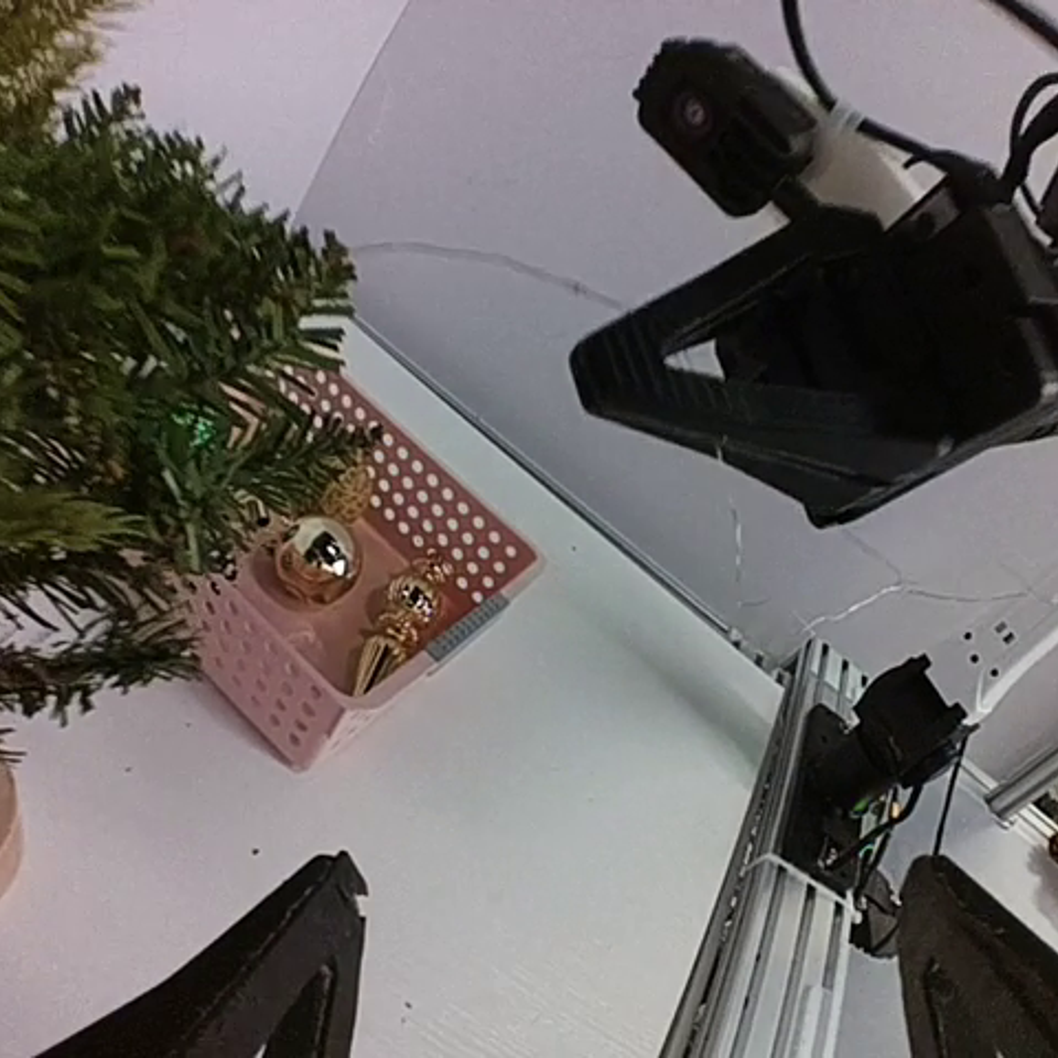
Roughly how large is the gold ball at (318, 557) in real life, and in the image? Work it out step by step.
True size ≈ 5.4 cm
Edges: (318, 516), (318, 605)
Size in the image = 605 − 516 = 89 px
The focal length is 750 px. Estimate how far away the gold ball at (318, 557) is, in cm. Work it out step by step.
Distance = focal length × true size ÷ size in the image = 750 × 5.4 ÷ 89 = 45.5 cm
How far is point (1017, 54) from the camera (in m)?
0.497
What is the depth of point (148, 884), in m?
0.266
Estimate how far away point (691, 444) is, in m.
0.151
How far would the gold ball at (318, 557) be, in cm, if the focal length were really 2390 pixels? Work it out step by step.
Distance = focal length × true size ÷ size in the image = 2390 × 5.4 ÷ 89 = 145.0 cm
